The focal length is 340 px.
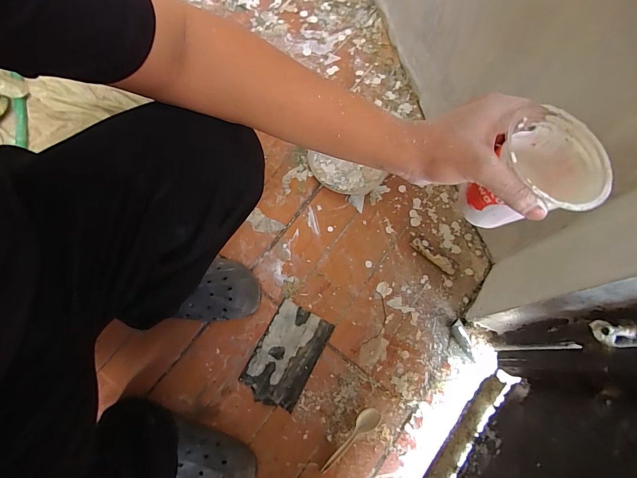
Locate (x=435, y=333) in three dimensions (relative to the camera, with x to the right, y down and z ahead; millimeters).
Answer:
(227, 184, 657)

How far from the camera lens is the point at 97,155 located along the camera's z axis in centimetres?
35.1

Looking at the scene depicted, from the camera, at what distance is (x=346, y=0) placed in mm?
904

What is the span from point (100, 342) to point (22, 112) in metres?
0.595

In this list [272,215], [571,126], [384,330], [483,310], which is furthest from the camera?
[272,215]

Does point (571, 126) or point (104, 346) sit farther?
point (104, 346)

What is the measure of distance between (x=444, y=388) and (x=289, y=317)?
0.318 m

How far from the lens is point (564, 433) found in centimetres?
37.0

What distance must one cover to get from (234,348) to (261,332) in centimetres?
5.8

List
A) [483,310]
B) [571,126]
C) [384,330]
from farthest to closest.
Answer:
[384,330]
[483,310]
[571,126]

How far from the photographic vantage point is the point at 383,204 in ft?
2.415

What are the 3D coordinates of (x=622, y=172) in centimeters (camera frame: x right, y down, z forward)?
(34.6, -7.6, 38.5)

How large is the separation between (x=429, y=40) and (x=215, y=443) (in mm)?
866

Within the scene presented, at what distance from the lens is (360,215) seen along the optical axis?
72.8 cm

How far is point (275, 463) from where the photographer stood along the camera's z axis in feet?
1.927

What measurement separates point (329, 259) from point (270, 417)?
1.022 feet

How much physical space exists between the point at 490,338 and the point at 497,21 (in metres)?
0.538

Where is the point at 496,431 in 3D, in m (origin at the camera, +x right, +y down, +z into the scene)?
(0.258, 0.278, 0.489)

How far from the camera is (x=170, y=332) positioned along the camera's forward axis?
25.89 inches

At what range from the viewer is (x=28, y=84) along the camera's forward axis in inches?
31.13

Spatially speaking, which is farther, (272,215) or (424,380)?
(272,215)

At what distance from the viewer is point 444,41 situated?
2.183ft

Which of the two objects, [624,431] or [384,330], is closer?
[624,431]
